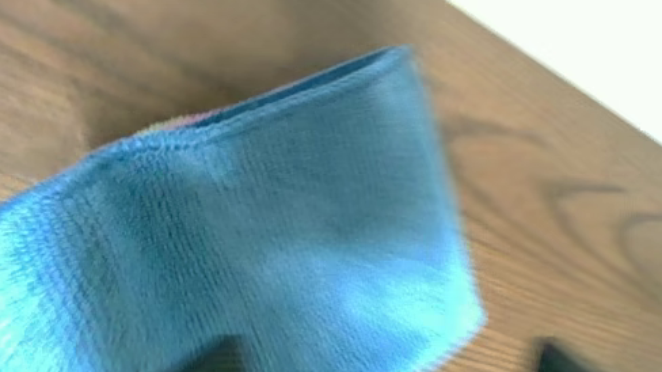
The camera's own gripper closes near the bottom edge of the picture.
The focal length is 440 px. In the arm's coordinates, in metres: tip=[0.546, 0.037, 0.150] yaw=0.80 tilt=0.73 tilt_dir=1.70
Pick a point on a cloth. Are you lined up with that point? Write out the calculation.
Cloth: at (300, 261)
Where the gripper would land if it went straight down: (300, 321)
Gap right in the picture ≈ -0.003 m
Gap up in the picture ≈ 0.018 m
Picture right, in the arm's axes = (cos(yaw), sin(yaw)) = (cos(0.80), sin(0.80)) = (0.697, 0.717)
Picture up, in the arm's axes = (-sin(yaw), cos(yaw)) = (-0.717, 0.697)
Move = gap right × picture right + gap up × picture up = -0.003 × (0.697, 0.717) + 0.018 × (-0.717, 0.697) = (-0.015, 0.010) m
Goal = tip + move = (0.546, 0.037) + (-0.015, 0.010) = (0.531, 0.047) m
Distance to move = √((-0.015)² + 0.010²) = 0.018 m
Lined up (within 0.02 m)? 0.018 < 0.02, so yes
